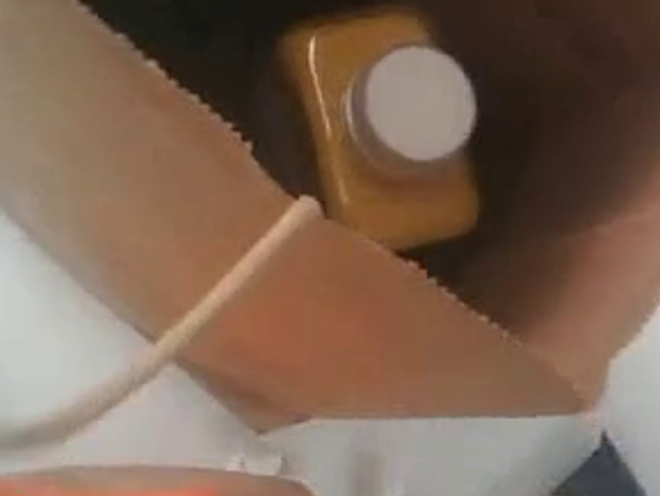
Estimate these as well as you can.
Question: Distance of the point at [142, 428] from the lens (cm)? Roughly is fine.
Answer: It's about 46 cm away.

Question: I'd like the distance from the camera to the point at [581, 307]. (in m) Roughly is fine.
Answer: About 0.26 m from the camera.

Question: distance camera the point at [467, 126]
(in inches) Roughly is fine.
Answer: About 14 in.

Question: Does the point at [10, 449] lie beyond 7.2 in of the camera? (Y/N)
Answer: Y

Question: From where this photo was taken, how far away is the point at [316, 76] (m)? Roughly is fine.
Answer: Maybe 0.37 m.

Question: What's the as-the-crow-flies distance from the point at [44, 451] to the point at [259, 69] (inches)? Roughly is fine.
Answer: 7 in or so.

